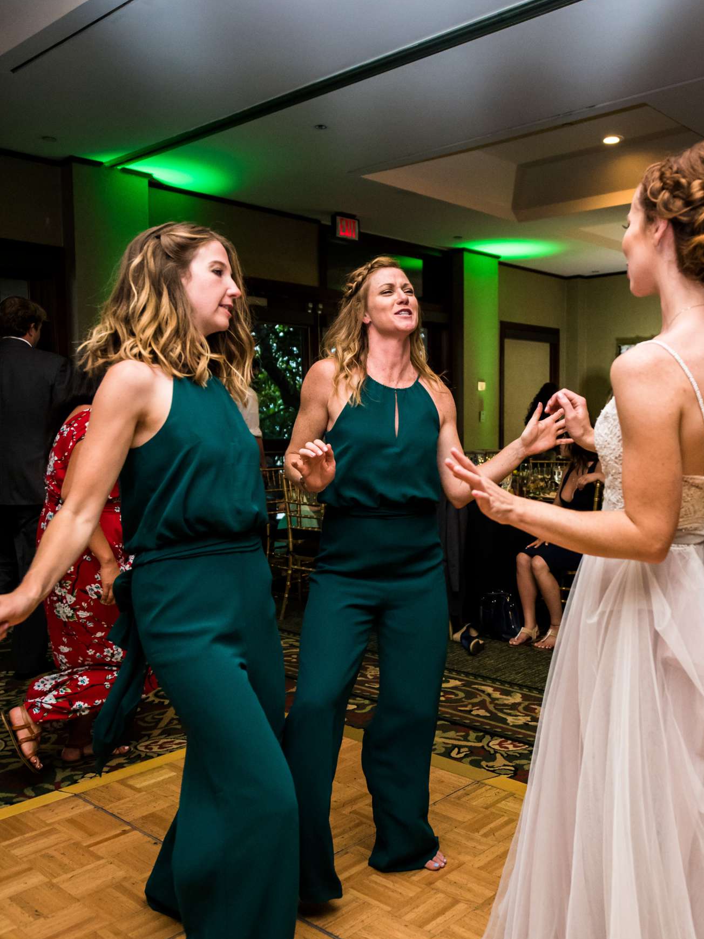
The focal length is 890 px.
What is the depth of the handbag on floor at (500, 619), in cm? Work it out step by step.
Edge pixels: (500, 590), (500, 640)
Physical span ≈ 29.4 cm
Span in pixels = 640 - 590 = 50 px
Depth = focal length · physical span / span in pixels = 890 · 29.4 / 50 = 523.3 cm
